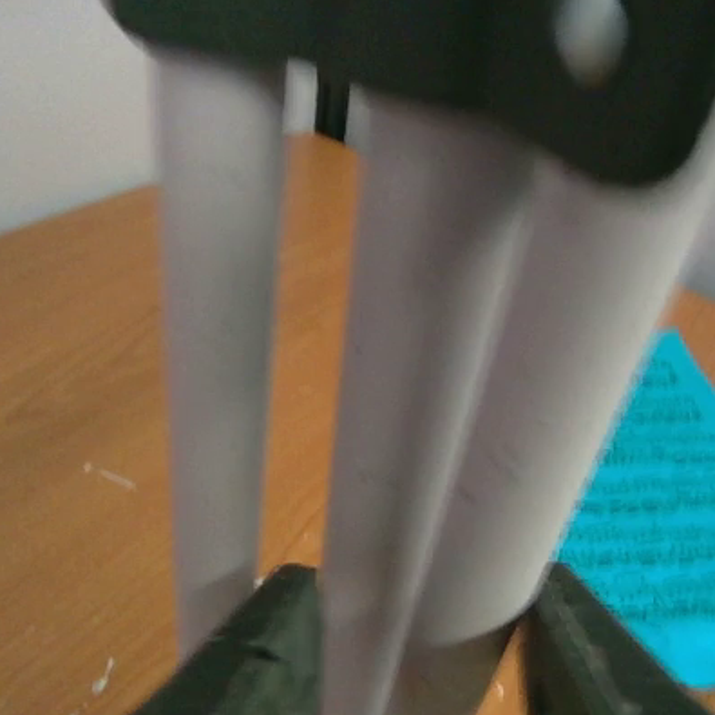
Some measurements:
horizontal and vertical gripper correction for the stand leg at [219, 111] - Left by 2 centimetres, up by 6 centimetres
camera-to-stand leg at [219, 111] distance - 7 centimetres
